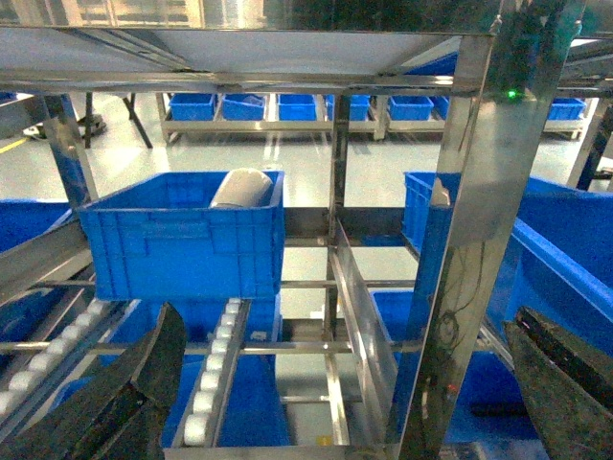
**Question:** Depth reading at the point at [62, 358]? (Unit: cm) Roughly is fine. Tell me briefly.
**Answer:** The point at [62, 358] sits about 53 cm away.

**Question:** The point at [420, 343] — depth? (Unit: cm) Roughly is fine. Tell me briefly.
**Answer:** Looks like 27 cm.

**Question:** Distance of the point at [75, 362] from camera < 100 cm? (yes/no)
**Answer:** Yes

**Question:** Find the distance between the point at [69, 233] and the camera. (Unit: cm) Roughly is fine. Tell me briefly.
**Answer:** It's roughly 94 cm from the lens.

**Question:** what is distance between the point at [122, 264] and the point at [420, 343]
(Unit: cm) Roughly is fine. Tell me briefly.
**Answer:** 53 cm or so.

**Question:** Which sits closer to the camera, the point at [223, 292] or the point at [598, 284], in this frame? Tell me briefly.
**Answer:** I'd say the point at [598, 284].

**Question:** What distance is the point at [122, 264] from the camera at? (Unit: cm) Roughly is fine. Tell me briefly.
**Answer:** Somewhere near 63 cm.

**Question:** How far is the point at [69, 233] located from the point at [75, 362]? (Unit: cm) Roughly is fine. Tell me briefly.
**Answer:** Roughly 50 cm in a straight line.

